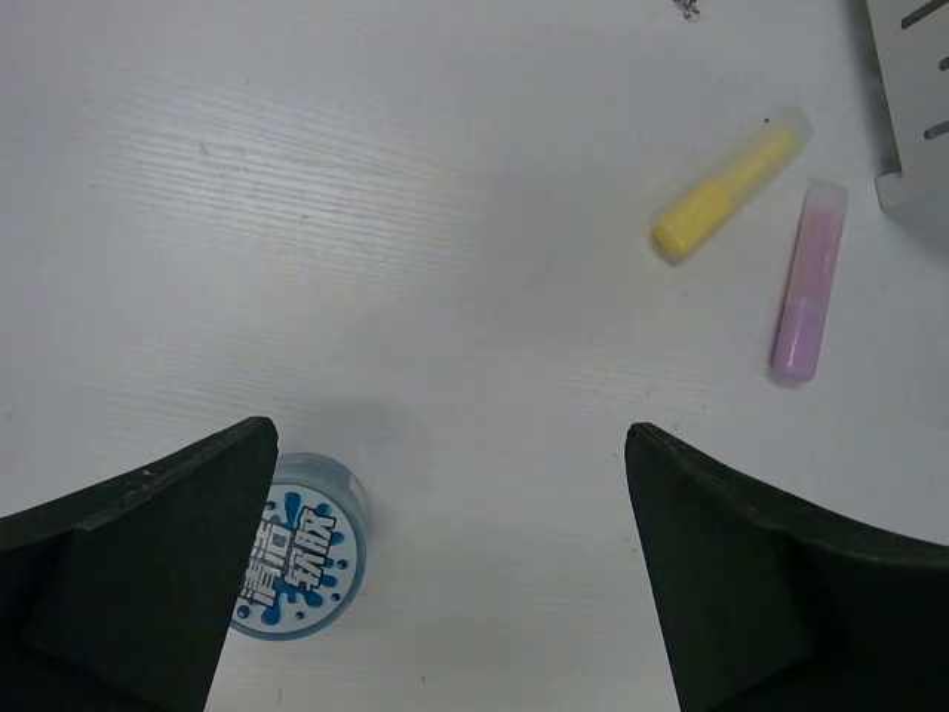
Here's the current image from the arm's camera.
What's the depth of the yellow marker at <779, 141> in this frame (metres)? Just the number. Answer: 0.331
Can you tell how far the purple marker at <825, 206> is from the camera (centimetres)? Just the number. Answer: 33.8
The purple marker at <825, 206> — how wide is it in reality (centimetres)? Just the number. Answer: 2.2
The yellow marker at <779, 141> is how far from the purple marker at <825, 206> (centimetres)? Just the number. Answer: 4.8
